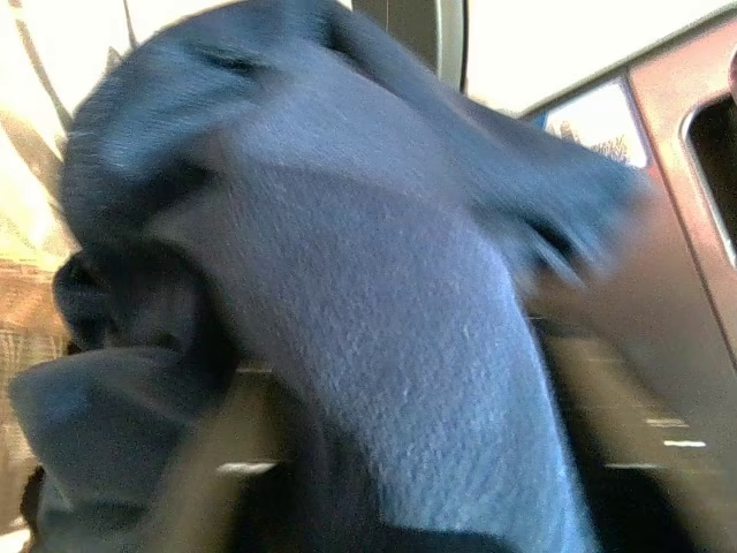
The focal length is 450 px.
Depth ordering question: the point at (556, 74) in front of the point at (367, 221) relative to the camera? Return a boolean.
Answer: false
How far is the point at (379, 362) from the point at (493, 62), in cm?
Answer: ~28.0 cm
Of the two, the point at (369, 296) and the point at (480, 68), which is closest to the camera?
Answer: the point at (369, 296)
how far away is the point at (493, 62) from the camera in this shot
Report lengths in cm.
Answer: ~28.7 cm
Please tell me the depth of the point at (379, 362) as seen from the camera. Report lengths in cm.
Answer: ~6.6 cm
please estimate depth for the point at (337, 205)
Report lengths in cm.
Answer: ~7.7 cm
